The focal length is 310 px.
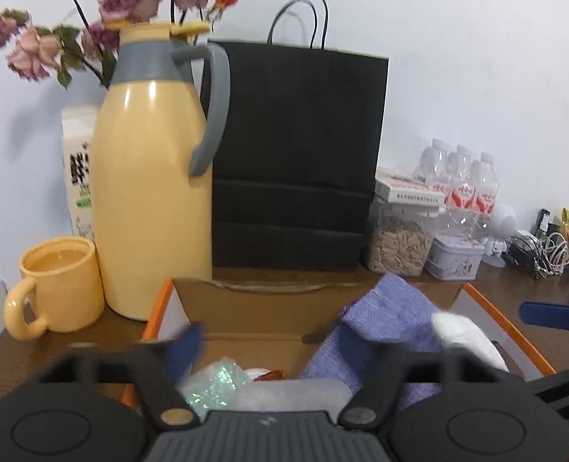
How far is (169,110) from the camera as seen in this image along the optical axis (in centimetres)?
26.3

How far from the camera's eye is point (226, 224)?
443 mm

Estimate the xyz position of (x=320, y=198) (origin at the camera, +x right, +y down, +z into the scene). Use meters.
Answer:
(0.051, -0.047, 0.442)

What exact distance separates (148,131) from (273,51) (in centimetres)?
22.5

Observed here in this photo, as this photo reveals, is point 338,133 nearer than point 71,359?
No

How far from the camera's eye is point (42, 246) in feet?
0.953

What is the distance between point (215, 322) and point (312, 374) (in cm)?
11.8

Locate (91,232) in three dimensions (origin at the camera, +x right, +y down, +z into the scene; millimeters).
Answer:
(-256, -1, 358)

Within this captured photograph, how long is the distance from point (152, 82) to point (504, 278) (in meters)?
0.674

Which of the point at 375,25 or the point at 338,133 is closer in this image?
the point at 338,133

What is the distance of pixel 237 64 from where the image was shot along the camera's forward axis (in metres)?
0.378

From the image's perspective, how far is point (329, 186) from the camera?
437mm

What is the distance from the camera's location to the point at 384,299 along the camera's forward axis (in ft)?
0.759

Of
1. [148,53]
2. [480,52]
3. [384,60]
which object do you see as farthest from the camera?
[480,52]

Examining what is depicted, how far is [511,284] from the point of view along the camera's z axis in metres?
0.495

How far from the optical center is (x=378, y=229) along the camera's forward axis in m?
0.461

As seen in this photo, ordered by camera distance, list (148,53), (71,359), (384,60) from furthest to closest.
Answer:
(384,60), (148,53), (71,359)

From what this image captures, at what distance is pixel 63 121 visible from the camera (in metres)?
0.313

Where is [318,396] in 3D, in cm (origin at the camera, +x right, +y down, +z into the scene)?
(1.9, 9.0, 15.2)

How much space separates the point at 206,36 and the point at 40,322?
0.482 metres

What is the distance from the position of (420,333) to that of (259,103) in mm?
340

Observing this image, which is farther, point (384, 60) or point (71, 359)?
point (384, 60)

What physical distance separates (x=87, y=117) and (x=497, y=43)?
0.776 m
